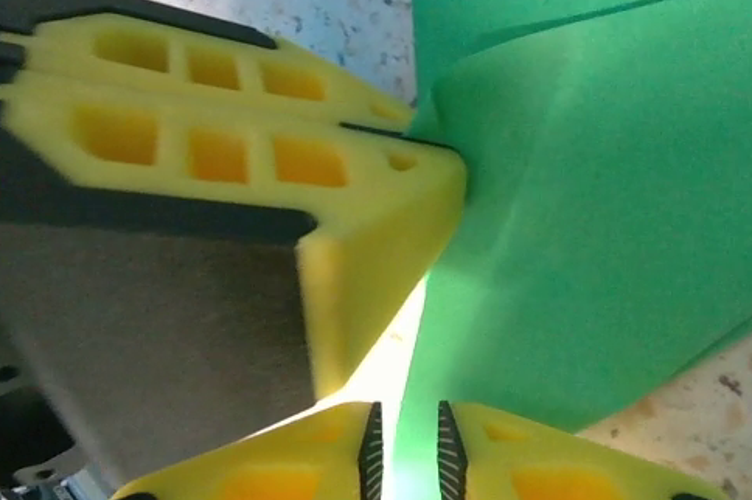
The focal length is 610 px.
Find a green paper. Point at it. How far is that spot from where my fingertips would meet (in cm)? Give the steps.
Where the fingertips would meet: at (410, 432), depth ≈ 9.3 cm
Green paper: at (681, 160), depth ≈ 7.5 cm
Ahead = object depth - fingertip depth = 7.5 - 9.3 = -1.8 cm
Right of the fingertips ≈ 3.3 cm
Down from the fingertips ≈ -4.0 cm
Total distance = √(ahead² + right² + down²) = √((-1.8)² + 3.3² + (-4.0)²) = 5.5 cm
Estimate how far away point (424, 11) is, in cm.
10.5
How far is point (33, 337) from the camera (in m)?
0.063
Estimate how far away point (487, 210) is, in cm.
9.7
